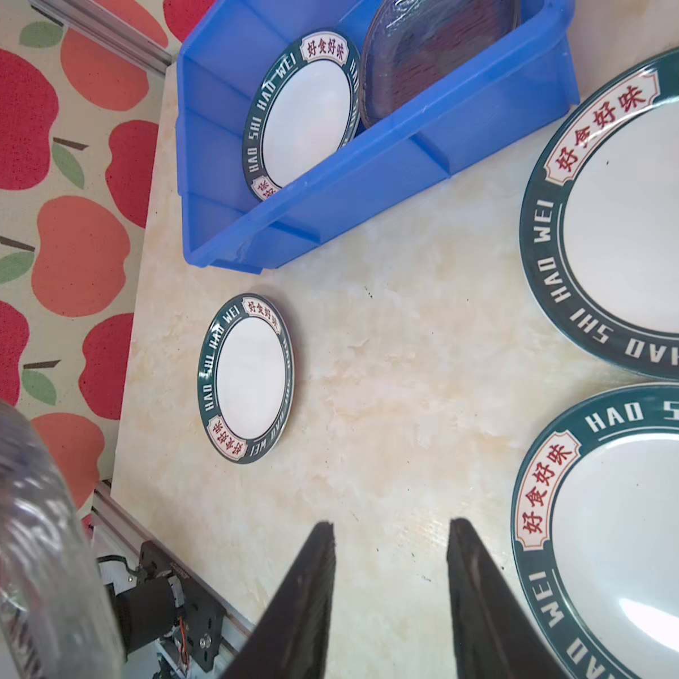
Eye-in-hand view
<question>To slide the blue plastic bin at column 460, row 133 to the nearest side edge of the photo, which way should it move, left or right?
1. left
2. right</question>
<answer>2</answer>
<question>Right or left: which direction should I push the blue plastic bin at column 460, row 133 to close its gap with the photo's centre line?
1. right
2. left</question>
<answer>2</answer>
